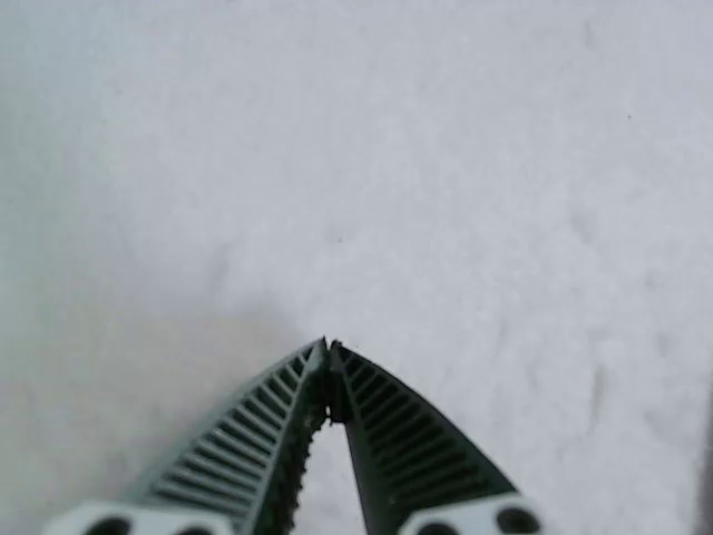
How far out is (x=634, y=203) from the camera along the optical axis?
16.0 centimetres

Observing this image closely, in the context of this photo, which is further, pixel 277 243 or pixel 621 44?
pixel 621 44

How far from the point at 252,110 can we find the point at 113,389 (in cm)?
8.8

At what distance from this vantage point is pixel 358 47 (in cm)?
16.1

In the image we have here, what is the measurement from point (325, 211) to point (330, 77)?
4.4cm

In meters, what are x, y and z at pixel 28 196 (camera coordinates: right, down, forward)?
(-0.092, -0.020, 0.141)

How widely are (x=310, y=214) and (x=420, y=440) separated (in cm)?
7.7

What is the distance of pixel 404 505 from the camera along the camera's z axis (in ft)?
0.271

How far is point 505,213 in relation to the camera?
0.155 meters

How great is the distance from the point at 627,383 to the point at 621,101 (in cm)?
9.1

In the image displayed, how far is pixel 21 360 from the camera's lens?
0.432ft

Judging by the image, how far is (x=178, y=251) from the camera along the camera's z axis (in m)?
0.142

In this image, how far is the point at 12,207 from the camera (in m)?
0.140

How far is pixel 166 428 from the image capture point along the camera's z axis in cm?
13.2

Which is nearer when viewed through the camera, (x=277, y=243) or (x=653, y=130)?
(x=277, y=243)

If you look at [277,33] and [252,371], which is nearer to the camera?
[252,371]

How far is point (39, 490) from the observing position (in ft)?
0.413

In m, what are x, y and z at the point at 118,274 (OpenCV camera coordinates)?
(-0.066, 0.001, 0.139)

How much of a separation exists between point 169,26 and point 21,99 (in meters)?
0.048

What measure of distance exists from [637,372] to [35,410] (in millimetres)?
166

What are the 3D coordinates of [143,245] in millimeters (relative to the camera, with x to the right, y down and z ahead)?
(-60, -7, 141)
